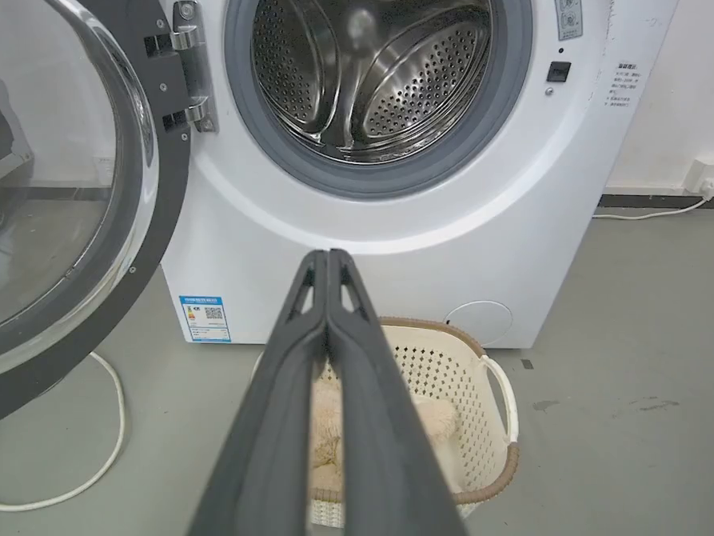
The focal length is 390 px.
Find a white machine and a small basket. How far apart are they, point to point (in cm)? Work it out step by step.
White machine: at (460, 235), depth ≈ 54.0 cm
Small basket: at (446, 366), depth ≈ 57.7 cm
Gap across the image ≈ 19.3 cm
Depth gap = 57.7 − 54.0 = 3.7 cm
Total distance = √(gap across the image² + depth gap²) = √(19.3² + 3.7²) = 19.7 cm
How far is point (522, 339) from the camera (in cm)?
66.9
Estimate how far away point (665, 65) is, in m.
0.900
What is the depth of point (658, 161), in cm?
103.8
